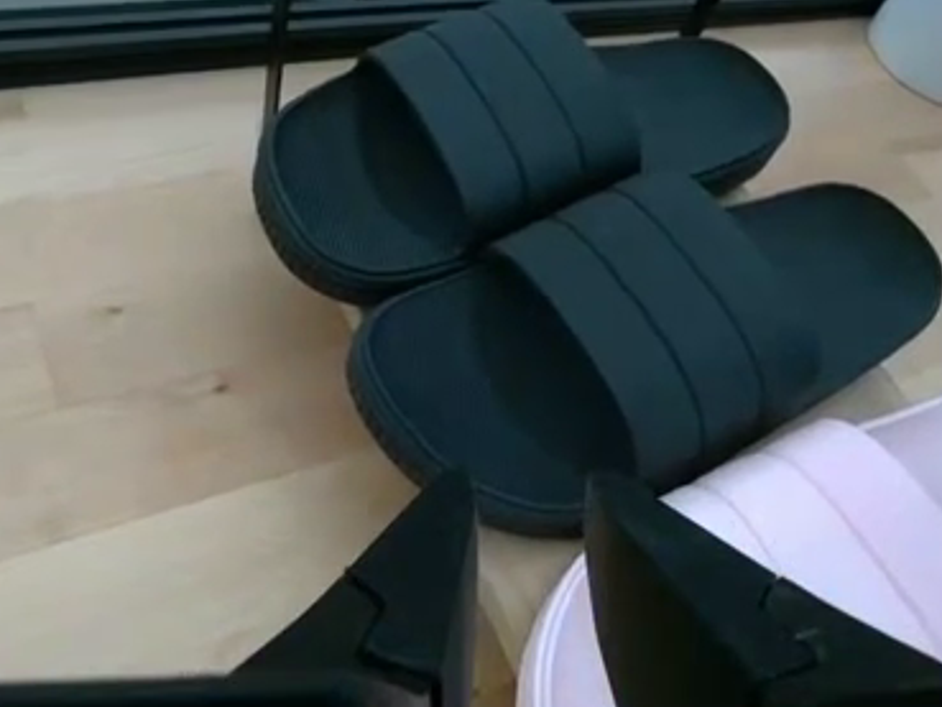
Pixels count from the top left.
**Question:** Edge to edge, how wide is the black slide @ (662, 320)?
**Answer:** Approximately 8.8 cm.

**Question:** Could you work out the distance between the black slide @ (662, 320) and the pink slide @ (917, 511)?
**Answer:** Approximately 8.3 cm.

